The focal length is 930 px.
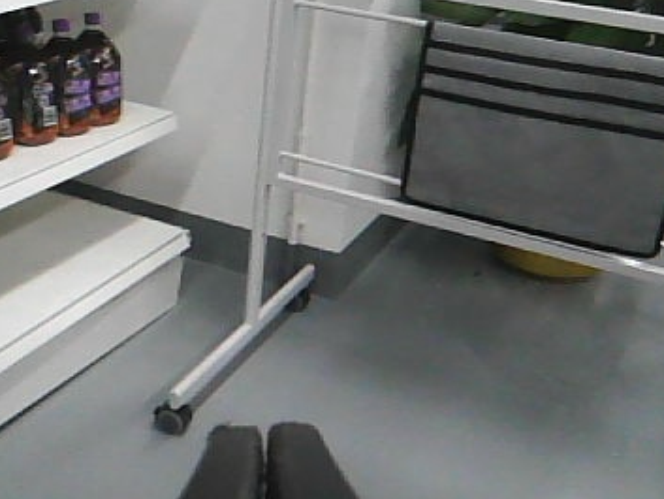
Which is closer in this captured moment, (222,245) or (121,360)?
(121,360)

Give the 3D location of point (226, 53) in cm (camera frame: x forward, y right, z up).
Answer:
(196.8, -22.4, 41.5)

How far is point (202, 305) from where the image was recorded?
2017 millimetres

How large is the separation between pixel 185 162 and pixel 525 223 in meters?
0.918

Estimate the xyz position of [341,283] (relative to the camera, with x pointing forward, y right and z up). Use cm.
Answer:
(211.6, 2.0, -7.8)

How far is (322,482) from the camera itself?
99 mm

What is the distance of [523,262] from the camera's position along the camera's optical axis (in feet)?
7.459

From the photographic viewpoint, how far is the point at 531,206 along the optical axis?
1.461 m

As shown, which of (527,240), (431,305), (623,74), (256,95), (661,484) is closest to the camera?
(623,74)

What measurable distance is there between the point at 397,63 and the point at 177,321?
73.2 cm

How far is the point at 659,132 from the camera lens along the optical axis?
134.0 centimetres

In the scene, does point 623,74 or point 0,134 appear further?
point 0,134

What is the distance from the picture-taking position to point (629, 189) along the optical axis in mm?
1389

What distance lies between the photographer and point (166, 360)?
1804mm

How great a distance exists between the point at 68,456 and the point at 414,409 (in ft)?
2.082

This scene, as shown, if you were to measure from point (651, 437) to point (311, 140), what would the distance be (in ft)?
2.863

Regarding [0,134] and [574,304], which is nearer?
[0,134]

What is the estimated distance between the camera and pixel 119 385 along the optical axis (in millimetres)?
1715

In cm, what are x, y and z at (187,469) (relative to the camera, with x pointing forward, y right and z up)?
(152.3, -24.0, -36.5)

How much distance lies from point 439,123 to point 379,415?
0.567m

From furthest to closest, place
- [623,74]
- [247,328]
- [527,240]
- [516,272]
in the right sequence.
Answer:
[516,272], [247,328], [527,240], [623,74]

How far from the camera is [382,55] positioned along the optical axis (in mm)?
1921

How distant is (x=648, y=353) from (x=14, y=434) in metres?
1.310
